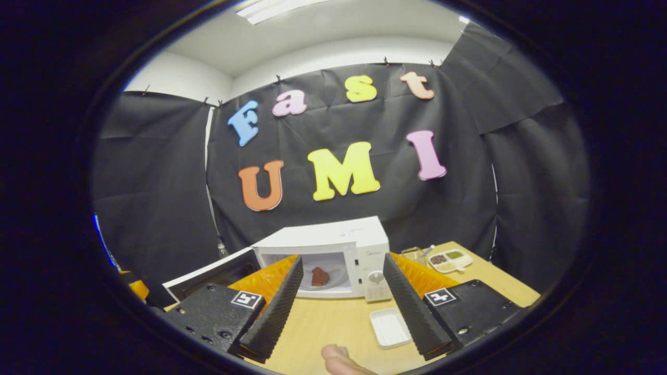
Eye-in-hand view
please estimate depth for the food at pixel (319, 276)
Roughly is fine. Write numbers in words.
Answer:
Five hundred forty-five millimetres.
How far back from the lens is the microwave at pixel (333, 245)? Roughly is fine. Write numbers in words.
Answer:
Four hundred thirty-five millimetres.
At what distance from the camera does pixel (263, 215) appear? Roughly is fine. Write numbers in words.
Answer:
Eight hundred seventy millimetres.
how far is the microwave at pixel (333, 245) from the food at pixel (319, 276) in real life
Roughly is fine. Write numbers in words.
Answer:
Two hundred thirty-one millimetres.
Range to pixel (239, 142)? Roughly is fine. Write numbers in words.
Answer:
Eight hundred eighty-nine millimetres.
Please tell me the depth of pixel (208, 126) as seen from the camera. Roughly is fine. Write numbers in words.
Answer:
Eight hundred thirty-eight millimetres.
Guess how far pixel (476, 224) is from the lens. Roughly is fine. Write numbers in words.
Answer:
Seven hundred twenty millimetres.
